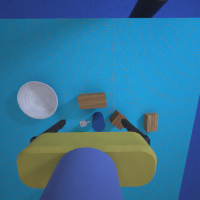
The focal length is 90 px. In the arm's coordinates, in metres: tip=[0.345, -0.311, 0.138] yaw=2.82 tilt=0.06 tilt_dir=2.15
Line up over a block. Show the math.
Block: pixel (92, 100)
Where the gripper would land: (94, 101)
Error right in the picture ≈ -0.006 m
Error up in the picture ≈ 0.001 m
Picture right, in the arm's axes = (cos(yaw), sin(yaw)) = (cos(2.82), sin(2.82)) = (-0.949, 0.316)
Picture up, in the arm's axes = (-sin(yaw), cos(yaw)) = (-0.316, -0.949)
Move = error right · picture right + error up · picture up = -0.006 · (-0.949, 0.316) + 0.001 · (-0.316, -0.949) = (0.005, -0.003) m
New position = tip + move = (0.345, -0.311) + (0.005, -0.003) = (0.350, -0.314) m
Distance to move = √(0.005² + (-0.003)²) = 0.006 m
Lined up before the move (within 0.02 m)? 0.006 < 0.02, so yes
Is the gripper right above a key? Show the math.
Key: pixel (83, 123)
Where the gripper would land: (94, 101)
Error right in the picture ≈ -0.044 m
Error up in the picture ≈ -0.108 m
Picture right, in the arm's axes = (cos(yaw), sin(yaw)) = (cos(2.82), sin(2.82)) = (-0.949, 0.316)
Picture up, in the arm's axes = (-sin(yaw), cos(yaw)) = (-0.316, -0.949)
Move = error right · picture right + error up · picture up = -0.044 · (-0.949, 0.316) + (-0.108) · (-0.316, -0.949) = (0.076, 0.089) m
New position = tip + move = (0.345, -0.311) + (0.076, 0.089) = (0.421, -0.222) m
Distance to move = √(0.076² + 0.089²) = 0.117 m
Lined up (within 0.02 m)? 0.117 ≥ 0.02, so no
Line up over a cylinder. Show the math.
Cylinder: pixel (98, 121)
Where the gripper would land: (94, 101)
Error right in the picture ≈ 0.013 m
Error up in the picture ≈ -0.068 m
Picture right, in the arm's axes = (cos(yaw), sin(yaw)) = (cos(2.82), sin(2.82)) = (-0.949, 0.316)
Picture up, in the arm's axes = (-sin(yaw), cos(yaw)) = (-0.316, -0.949)
Move = error right · picture right + error up · picture up = 0.013 · (-0.949, 0.316) + (-0.068) · (-0.316, -0.949) = (0.009, 0.069) m
New position = tip + move = (0.345, -0.311) + (0.009, 0.069) = (0.354, -0.242) m
Distance to move = √(0.009² + 0.069²) = 0.070 m
Lined up before the move (within 0.02 m)? 0.070 ≥ 0.02, so no
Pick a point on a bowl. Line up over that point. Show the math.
Bowl: pixel (37, 100)
Where the gripper would land: (94, 101)
Error right in the picture ≈ -0.216 m
Error up in the picture ≈ -0.006 m
Picture right, in the arm's axes = (cos(yaw), sin(yaw)) = (cos(2.82), sin(2.82)) = (-0.949, 0.316)
Picture up, in the arm's axes = (-sin(yaw), cos(yaw)) = (-0.316, -0.949)
Move = error right · picture right + error up · picture up = -0.216 · (-0.949, 0.316) + (-0.006) · (-0.316, -0.949) = (0.207, -0.063) m
New position = tip + move = (0.345, -0.311) + (0.207, -0.063) = (0.552, -0.374) m
Distance to move = √(0.207² + (-0.063)²) = 0.216 m
Lined up before the move (within 0.02 m)? 0.216 ≥ 0.02, so no
